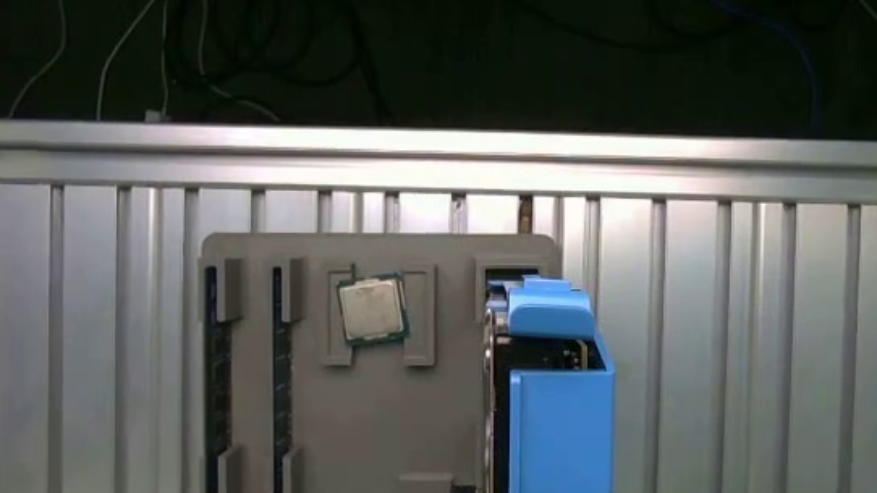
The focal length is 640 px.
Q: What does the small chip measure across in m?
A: 0.03 meters
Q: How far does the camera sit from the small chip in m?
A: 0.36 meters
